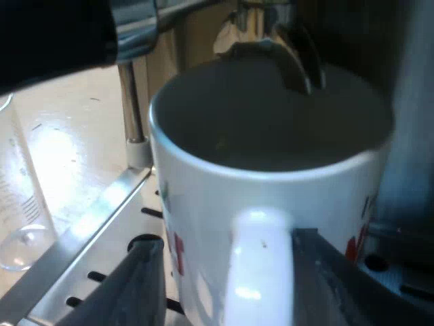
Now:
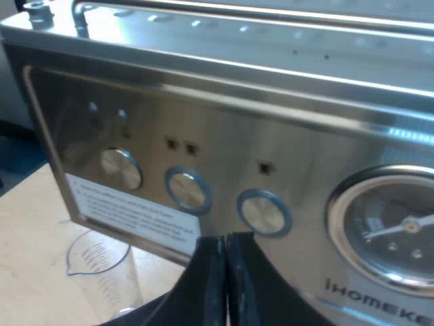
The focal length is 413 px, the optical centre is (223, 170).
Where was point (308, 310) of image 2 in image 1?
on the gripper
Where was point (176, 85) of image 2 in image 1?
out of view
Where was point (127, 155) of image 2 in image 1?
out of view
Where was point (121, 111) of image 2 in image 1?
out of view
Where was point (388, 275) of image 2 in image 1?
out of view
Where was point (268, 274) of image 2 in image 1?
on the gripper
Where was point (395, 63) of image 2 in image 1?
out of view
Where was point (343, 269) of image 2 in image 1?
out of view
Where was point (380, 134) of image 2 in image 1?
out of view
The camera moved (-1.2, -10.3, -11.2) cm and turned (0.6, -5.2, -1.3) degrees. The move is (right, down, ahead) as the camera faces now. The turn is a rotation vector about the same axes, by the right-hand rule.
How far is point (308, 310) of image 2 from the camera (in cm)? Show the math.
In image 1: it moves with the camera, so can't triangulate
Depth ≈ 7.4 cm
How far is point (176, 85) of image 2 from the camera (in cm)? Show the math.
In image 1: out of view, so can't triangulate
Depth ≈ 12.4 cm
